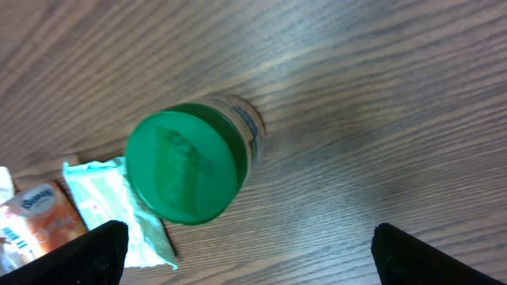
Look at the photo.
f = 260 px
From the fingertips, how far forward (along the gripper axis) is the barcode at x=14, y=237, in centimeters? Around 10.1 cm to go.
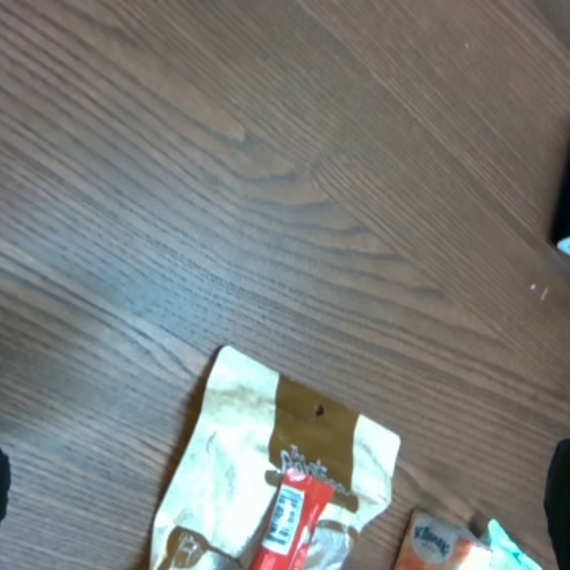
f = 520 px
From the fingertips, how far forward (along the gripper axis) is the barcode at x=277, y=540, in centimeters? Around 11.1 cm to go.
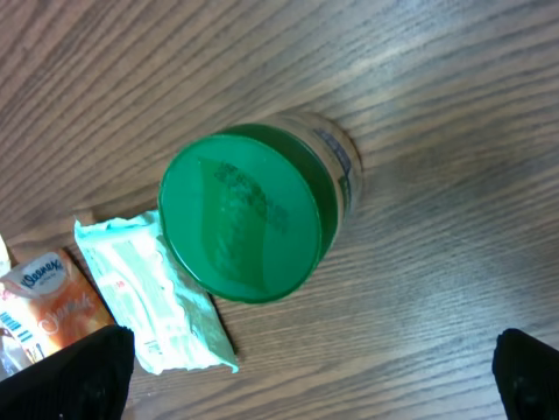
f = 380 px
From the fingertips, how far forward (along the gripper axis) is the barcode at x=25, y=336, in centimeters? Around 11.7 cm to go.
